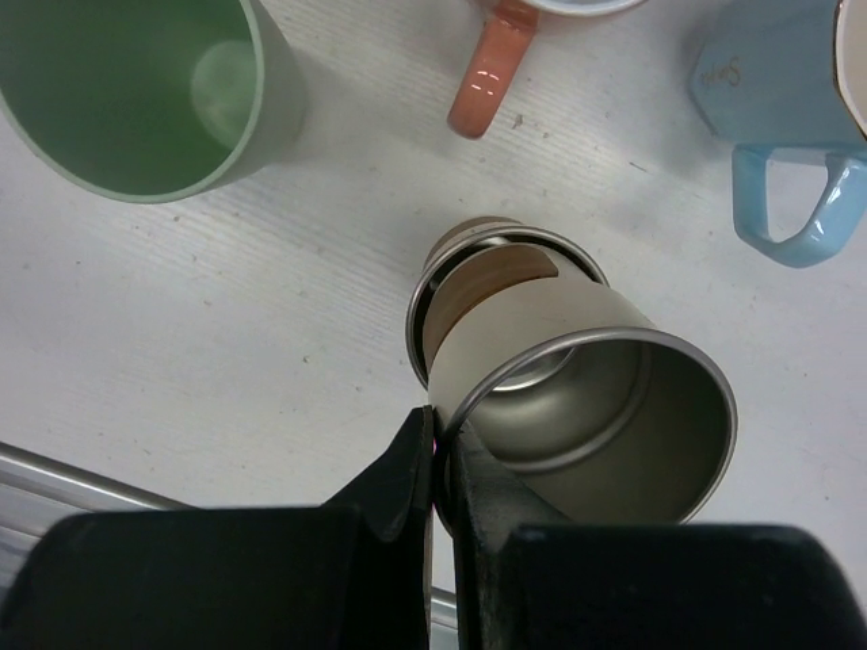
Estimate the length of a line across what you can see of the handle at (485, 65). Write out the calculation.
Physical span ≈ 1.4 cm
Opposite edges: (471, 59), (511, 78)
Span in the image = √((511 − 471)² + (78 − 59)²) = 44 px
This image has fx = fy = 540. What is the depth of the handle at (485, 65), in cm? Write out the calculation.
Distance from the camera = focal length × physical span / span in the image = 540 × 1.4 / 44 = 17.2 cm
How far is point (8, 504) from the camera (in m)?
0.304
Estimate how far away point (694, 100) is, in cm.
25.0
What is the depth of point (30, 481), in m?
0.300
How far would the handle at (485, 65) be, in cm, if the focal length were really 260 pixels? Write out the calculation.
Distance from the camera = focal length × physical span / span in the image = 260 × 1.4 / 44 = 8.3 cm
